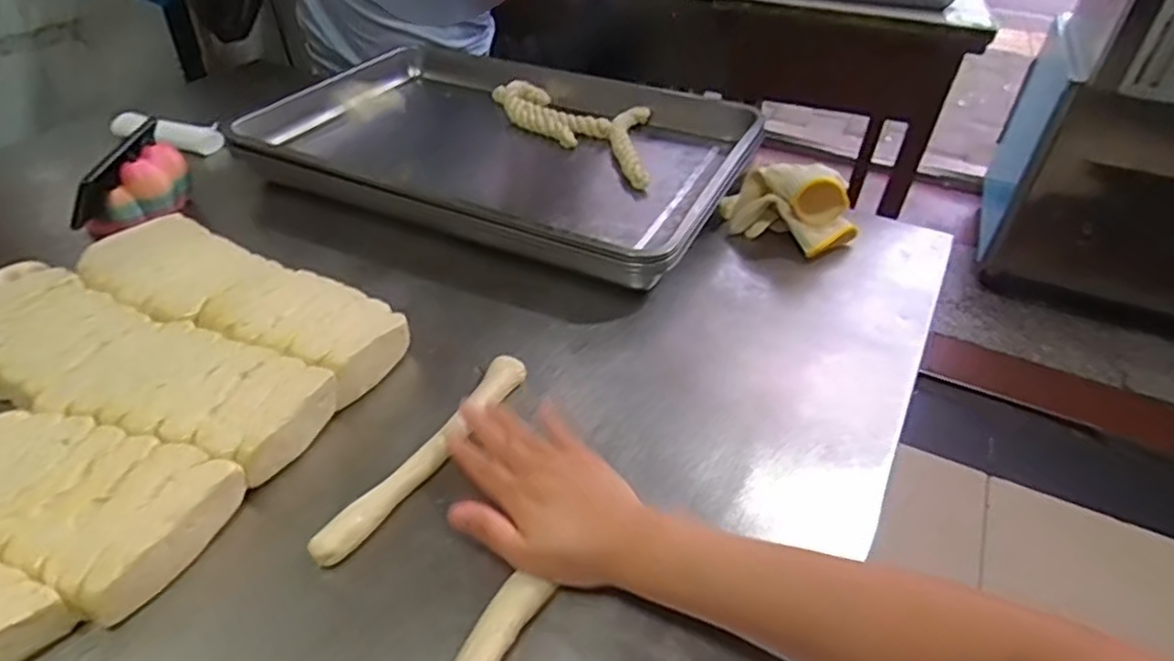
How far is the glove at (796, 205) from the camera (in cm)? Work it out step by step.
Edge pixels: (718, 209), (849, 209)
True size ≈ 14.4 cm
Size in pixels = 849 - 718 = 131 px
Focal length ≈ 680 px
Depth = focal length × true size / size in pixels = 680 × 14.4 / 131 = 74.7 cm
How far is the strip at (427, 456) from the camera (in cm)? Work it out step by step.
Edge pixels: (315, 561), (521, 361)
True size ≈ 21.6 cm
Size in pixels = √((521 - 315)² + (561 - 361)²) = 287 px
Depth = focal length × true size / size in pixels = 680 × 21.6 / 287 = 51.2 cm
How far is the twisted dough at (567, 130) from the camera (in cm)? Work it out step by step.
Edge pixels: (491, 93), (649, 176)
True size ≈ 24.5 cm
Size in pixels = √((649 - 491)² + (176 - 93)²) = 178 px
Depth = focal length × true size / size in pixels = 680 × 24.5 / 178 = 93.6 cm
